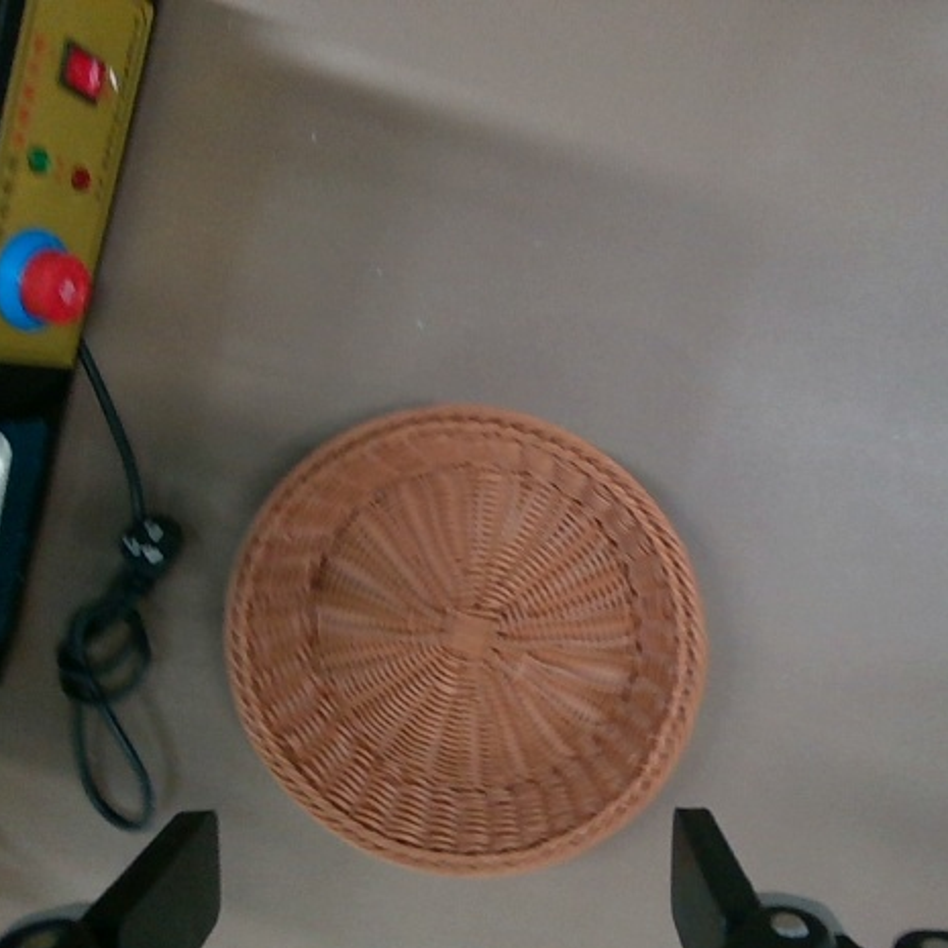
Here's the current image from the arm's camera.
Estimate how far from the lens the basket @ (469, 641) is. In millimetres, please. A rough figure will do. Leave out the unit. 521
Tell me how wide the basket @ (469, 641) is. In millimetres, please. A rough figure will do. Leave out the unit. 291
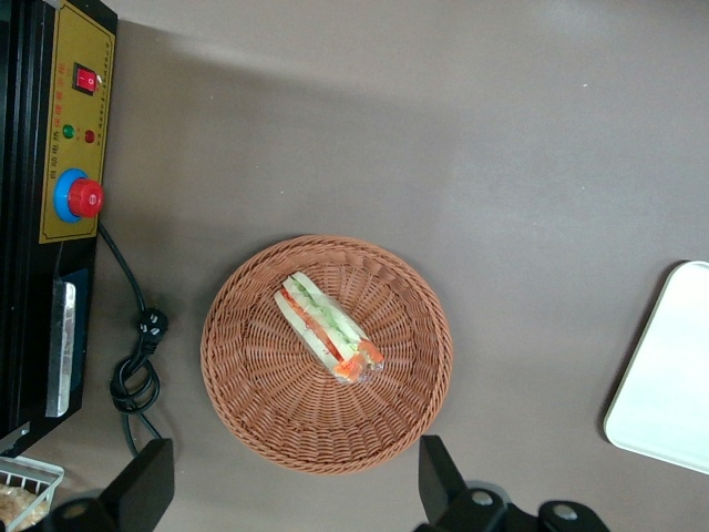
Estimate how far from the lens the basket @ (306, 421) is. In millimetres, please. A rough figure will do. Leave out the unit. 555
